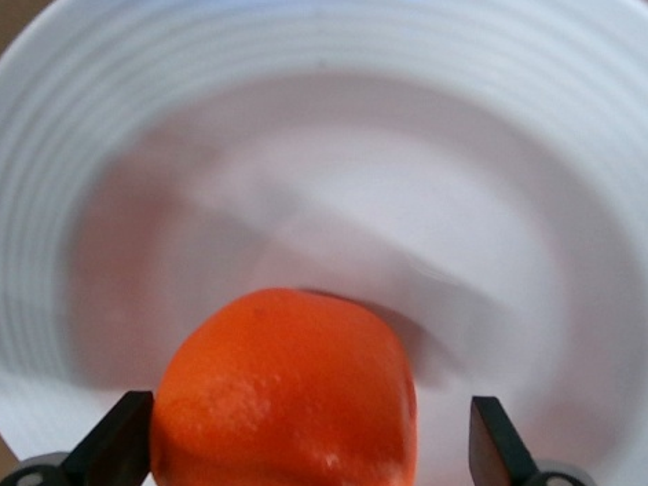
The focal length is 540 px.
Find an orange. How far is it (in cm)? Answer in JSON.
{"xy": [285, 419], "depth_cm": 11.8}
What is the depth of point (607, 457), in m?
0.151
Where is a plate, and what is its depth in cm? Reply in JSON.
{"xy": [317, 10], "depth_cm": 10.8}
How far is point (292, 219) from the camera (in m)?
0.144
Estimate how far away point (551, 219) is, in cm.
12.7
